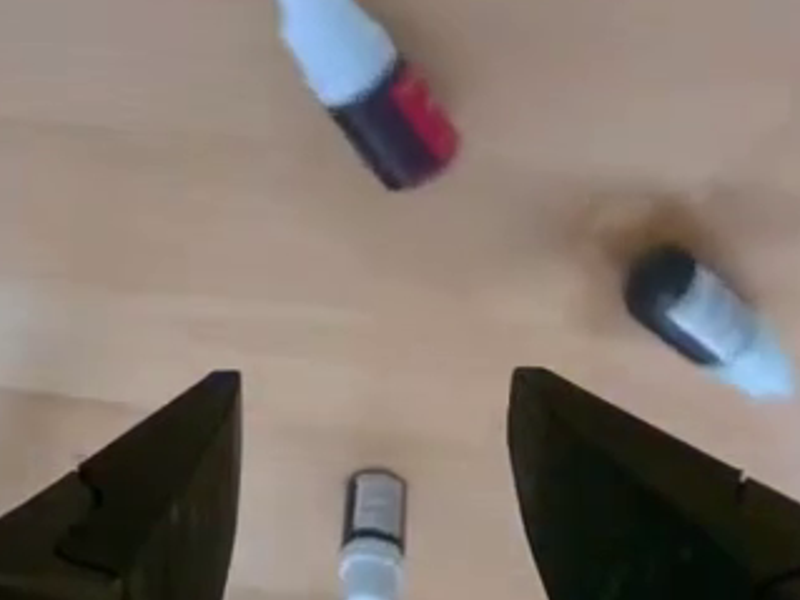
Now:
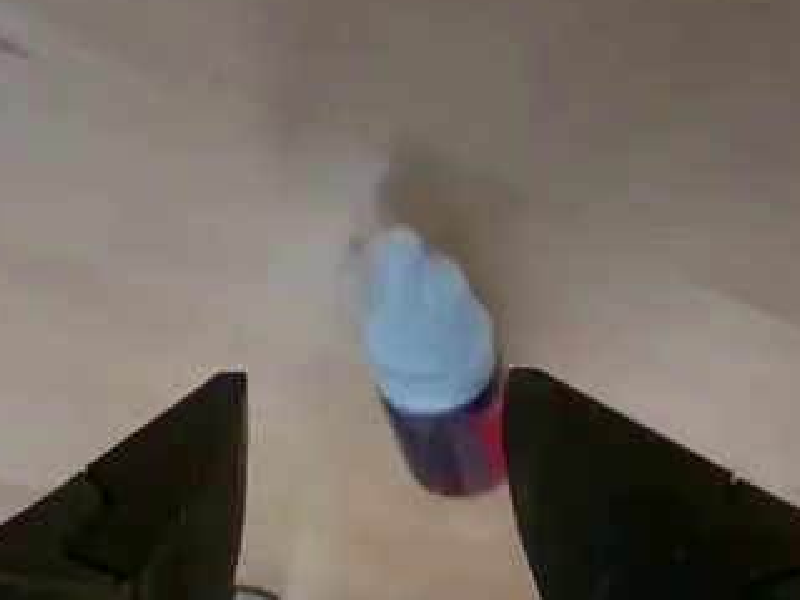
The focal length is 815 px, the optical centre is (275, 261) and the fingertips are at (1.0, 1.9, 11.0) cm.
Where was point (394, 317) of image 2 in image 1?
[300, 25]
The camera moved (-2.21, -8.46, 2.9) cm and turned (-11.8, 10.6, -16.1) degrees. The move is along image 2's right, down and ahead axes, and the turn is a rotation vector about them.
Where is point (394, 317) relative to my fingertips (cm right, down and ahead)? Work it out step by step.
In image 1: (300, 25)
Lens distortion: small
Without the rotation = (300, 25) rotated by (11.8, -10.6, 16.1) degrees = (241, -175)
Shift in y = -175 - 317 = -492 px
Pixels from centre = -175 - 261 = -436 px
Depth = (focal length * move down - pixels from centre * move ahead) / shift = (815 * (-8.46) - (-436) * 2.9) / (-492) = (-6894.9 - (-1264.4)) / (-492) = -5630.5 / (-492) = 11.4 cm
Right of the camera = (x - centre x) * depth / focal length = (394 - 275) * 11.4 / 815 = 1.7 cm
Down from the camera = (y - centre y) * depth / focal length = (317 - 261) * 11.4 / 815 = 0.8 cm
Offset = (right, down, depth) - fingertips = (1.7, 0.8, 11.4) - (1.0, 1.9, 11.0) = (0.7, -1.1, 0.4) cm
Between the fingers? maybe
